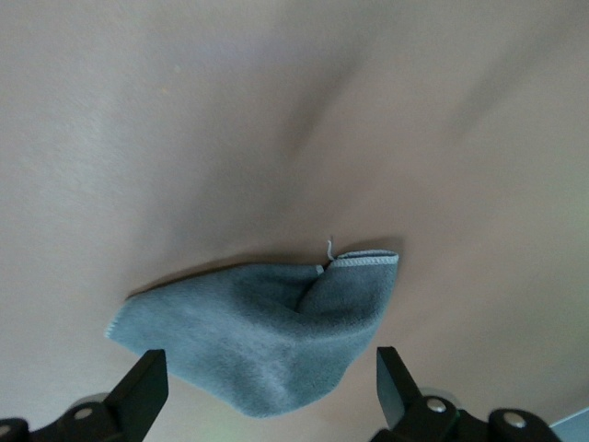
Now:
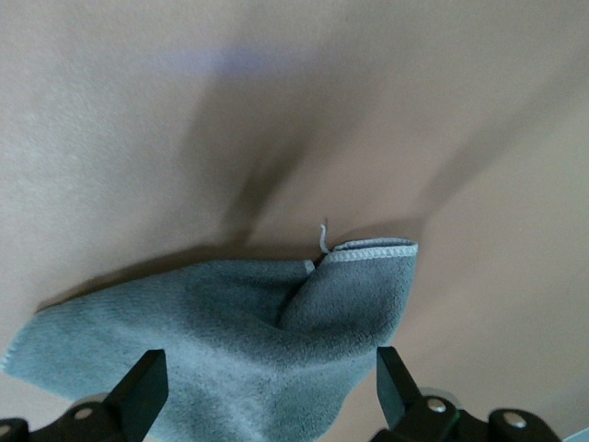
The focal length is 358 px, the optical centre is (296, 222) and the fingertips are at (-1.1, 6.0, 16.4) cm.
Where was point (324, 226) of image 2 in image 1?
[330, 241]
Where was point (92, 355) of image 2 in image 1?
[167, 328]
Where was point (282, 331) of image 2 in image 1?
[299, 314]
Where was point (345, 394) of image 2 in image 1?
[346, 365]
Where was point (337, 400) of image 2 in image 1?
[339, 368]
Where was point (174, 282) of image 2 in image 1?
[225, 278]
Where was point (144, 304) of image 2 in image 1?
[205, 293]
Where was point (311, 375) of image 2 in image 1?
[319, 346]
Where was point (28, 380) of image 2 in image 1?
[124, 344]
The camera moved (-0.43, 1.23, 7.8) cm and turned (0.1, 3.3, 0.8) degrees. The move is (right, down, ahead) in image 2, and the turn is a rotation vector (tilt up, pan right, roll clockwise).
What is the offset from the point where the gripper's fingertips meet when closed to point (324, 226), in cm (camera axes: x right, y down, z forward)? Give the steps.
Match in image 1: (330, 241)
Lens distortion: small
Without the rotation = (330, 241) rotated by (-0.1, -3.3, -0.8) degrees = (310, 241)
Parallax in y = 241 - 226 = 15 px
Pixels from centre = 241 - 222 = 19 px
Depth = (focal length * move down - pixels from centre * move ahead) / parallax = (358 * 1.23 - 19 * 7.8) / 15 = (440.34 - 148.2) / 15 = 292.14 / 15 = 19.5 cm
Right of the camera = (x - centre x) * depth / focal length = (324 - 296) * 19.5 / 358 = 1.5 cm
Down from the camera = (y - centre y) * depth / focal length = (226 - 222) * 19.5 / 358 = 0.2 cm
Offset = (right, down, depth) - fingertips = (1.5, 0.2, 19.5) - (-1.1, 6.0, 16.4) = (2.6, -5.8, 3.1) cm
Between the fingers? no
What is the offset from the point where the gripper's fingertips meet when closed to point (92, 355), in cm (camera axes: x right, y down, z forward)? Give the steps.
Match in image 1: (167, 328)
Lens distortion: small
Without the rotation = (167, 328) rotated by (-0.1, -3.3, -0.8) degrees = (145, 333)
Parallax in x = 145 - 92 = 53 px
Pixels from centre = 145 - 296 = -151 px
Depth = (focal length * move right - pixels from centre * move ahead) / parallax = (358 * (-0.43) - (-151) * 7.8) / 53 = (-153.94 - (-1177.8)) / 53 = 1023.86 / 53 = 19.3 cm
Right of the camera ~ -11.1 cm
Down from the camera ~ 7.3 cm
Offset = (right, down, depth) - fingertips = (-11.1, 7.3, 19.3) - (-1.1, 6.0, 16.4) = (-10.0, 1.3, 2.9) cm
Between the fingers? no
